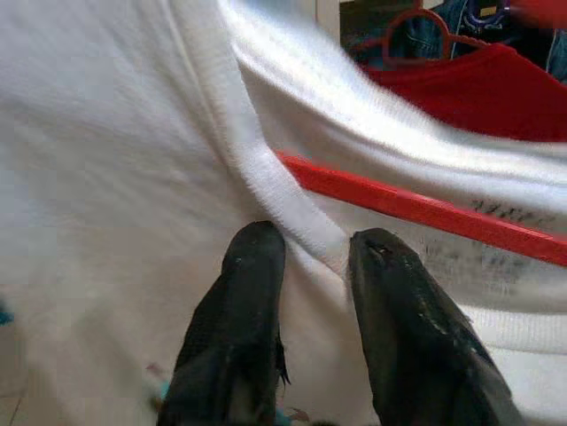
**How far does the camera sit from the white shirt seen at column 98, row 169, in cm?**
Around 11.0 cm

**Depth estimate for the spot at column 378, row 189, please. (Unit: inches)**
Around 3.8 in

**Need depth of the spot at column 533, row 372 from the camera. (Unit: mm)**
Around 100 mm

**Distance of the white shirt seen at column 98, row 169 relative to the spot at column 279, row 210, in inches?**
Around 2.3 in

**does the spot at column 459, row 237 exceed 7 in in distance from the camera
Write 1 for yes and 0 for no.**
0

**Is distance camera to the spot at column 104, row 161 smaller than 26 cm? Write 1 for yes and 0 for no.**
1

